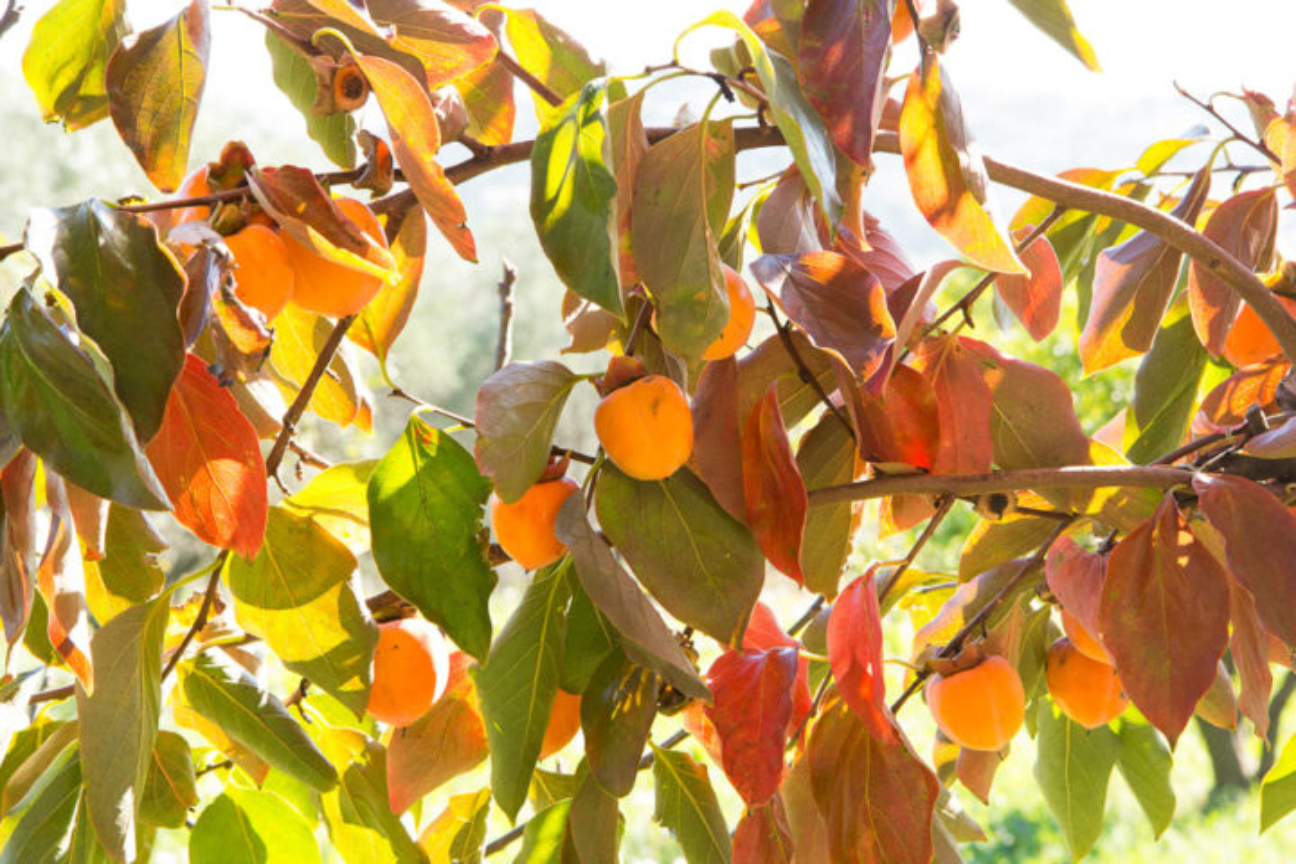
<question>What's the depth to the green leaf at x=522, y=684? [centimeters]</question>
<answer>105.6</answer>
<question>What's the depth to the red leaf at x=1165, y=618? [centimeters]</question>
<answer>103.6</answer>
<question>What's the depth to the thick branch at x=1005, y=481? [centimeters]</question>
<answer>105.0</answer>
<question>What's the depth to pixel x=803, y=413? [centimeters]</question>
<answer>114.9</answer>
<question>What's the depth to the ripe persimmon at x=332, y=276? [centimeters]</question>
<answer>97.6</answer>
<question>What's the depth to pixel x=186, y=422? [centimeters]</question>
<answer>95.2</answer>
